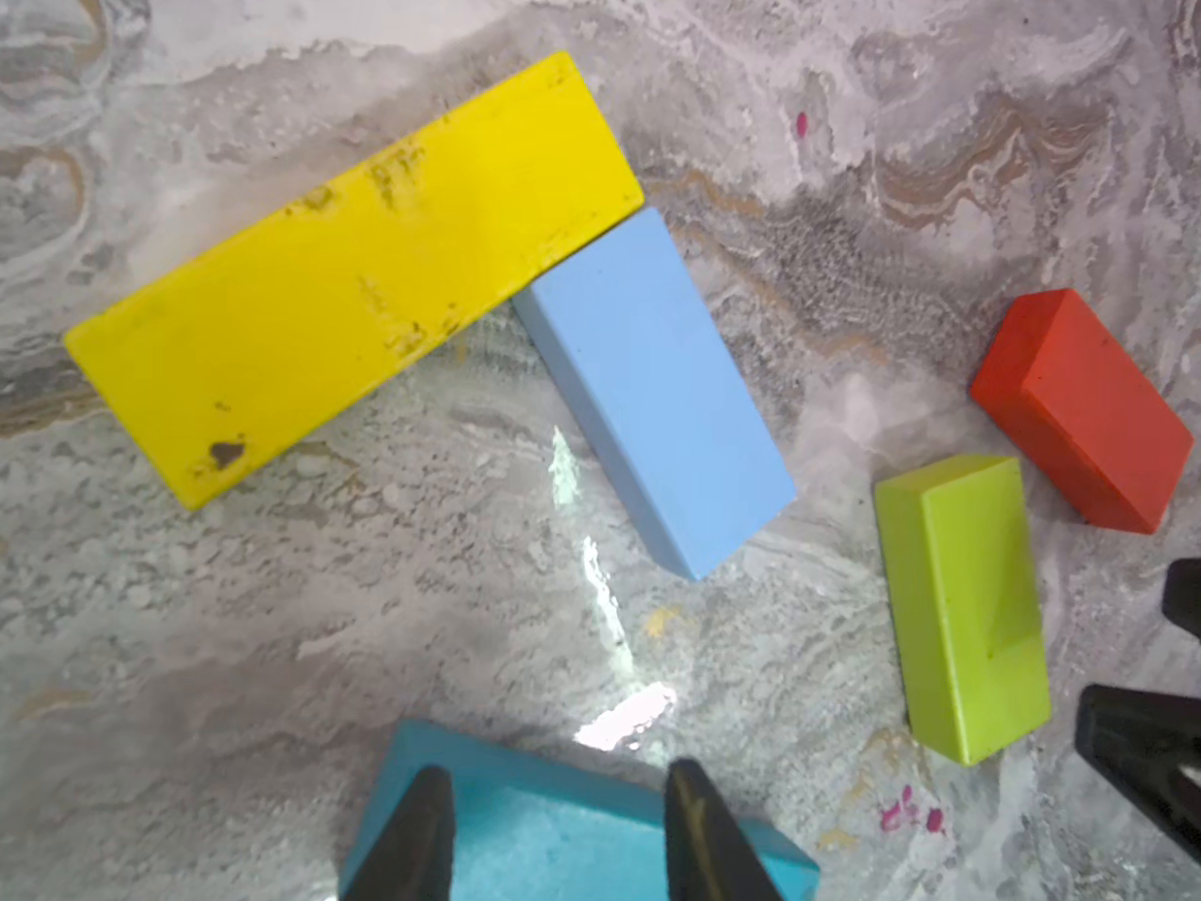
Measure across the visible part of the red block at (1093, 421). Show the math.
True size ≈ 6.4 cm
Edge pixels: (1003, 321), (1168, 505)
Size in the image = √((1168 − 1003)² + (505 − 321)²) = 247 px
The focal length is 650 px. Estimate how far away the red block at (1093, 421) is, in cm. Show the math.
Depth = focal length × true size ÷ size in the image = 650 × 6.4 ÷ 247 = 16.8 cm
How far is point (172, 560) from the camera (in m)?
0.106
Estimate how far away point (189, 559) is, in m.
0.107
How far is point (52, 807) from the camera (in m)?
0.101
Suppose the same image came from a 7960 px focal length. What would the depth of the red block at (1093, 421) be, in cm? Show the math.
Depth = focal length × true size ÷ size in the image = 7960 × 6.4 ÷ 247 = 206.3 cm
